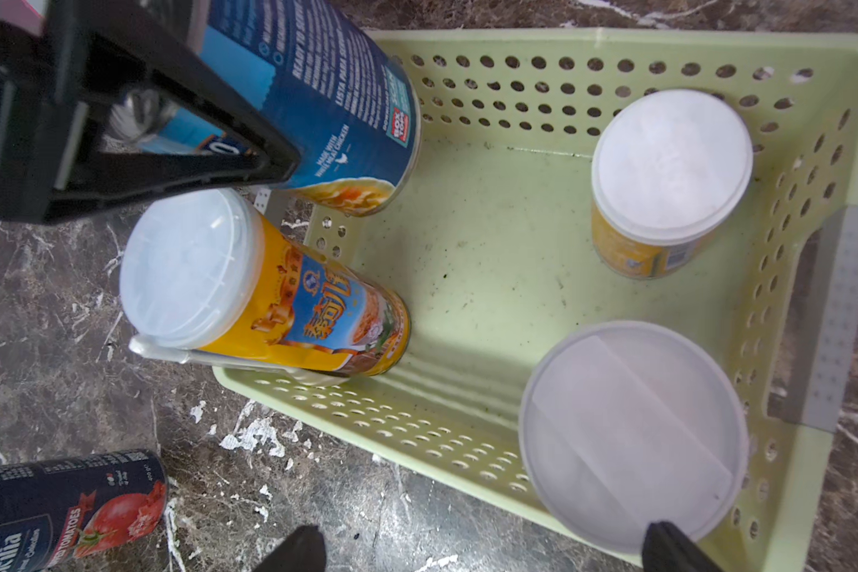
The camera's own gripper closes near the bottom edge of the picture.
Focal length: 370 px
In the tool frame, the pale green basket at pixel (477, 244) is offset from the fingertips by 3 mm to the left, 21 mm up and 206 mm forward.
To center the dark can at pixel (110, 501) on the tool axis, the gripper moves 287 mm to the left and 149 mm down.
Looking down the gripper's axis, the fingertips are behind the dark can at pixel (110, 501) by 139 mm.
